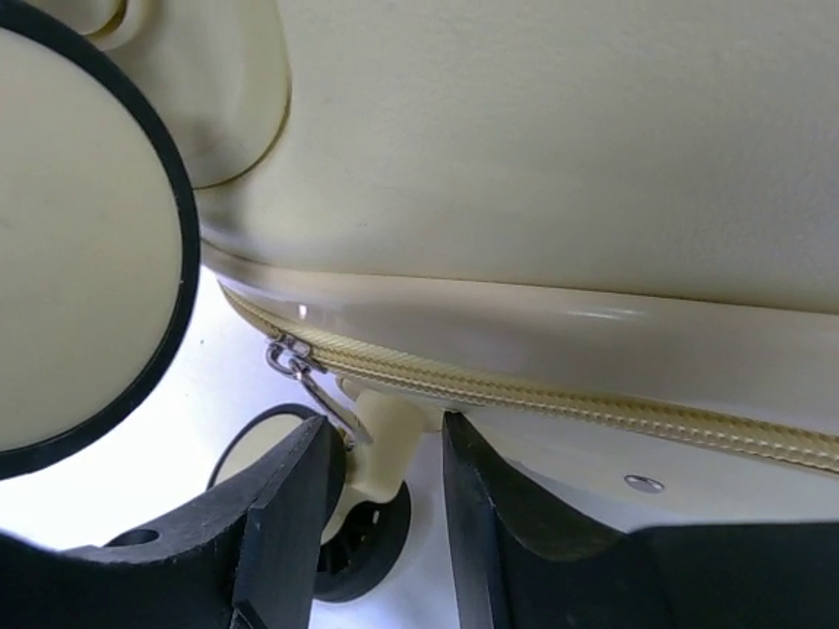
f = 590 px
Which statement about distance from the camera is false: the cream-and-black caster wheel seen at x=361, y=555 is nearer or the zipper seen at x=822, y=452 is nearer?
The cream-and-black caster wheel is nearer

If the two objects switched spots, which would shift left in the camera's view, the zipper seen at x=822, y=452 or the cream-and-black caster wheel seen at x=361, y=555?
The zipper

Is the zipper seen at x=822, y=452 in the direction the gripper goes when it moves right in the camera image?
Yes

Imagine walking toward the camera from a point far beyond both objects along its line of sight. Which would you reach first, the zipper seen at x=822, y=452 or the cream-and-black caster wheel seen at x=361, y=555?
The cream-and-black caster wheel

